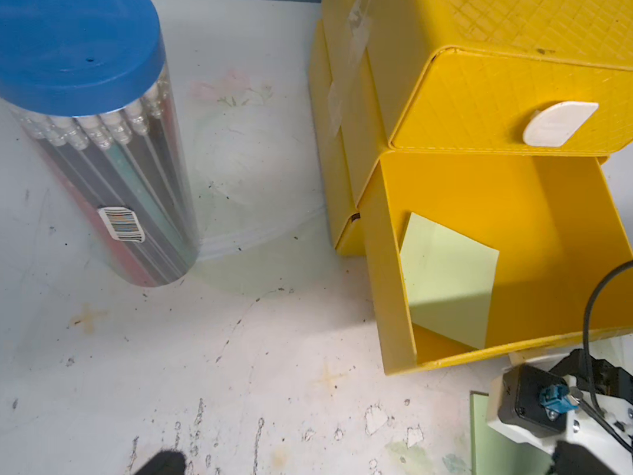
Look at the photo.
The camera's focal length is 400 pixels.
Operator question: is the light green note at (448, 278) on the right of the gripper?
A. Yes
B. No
A
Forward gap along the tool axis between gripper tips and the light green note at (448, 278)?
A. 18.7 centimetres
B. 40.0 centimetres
A
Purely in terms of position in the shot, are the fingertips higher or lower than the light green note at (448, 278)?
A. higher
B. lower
B
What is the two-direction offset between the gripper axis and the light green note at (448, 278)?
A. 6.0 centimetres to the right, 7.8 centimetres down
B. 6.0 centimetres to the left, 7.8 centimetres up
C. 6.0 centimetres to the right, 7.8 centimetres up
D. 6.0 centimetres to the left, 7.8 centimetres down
A
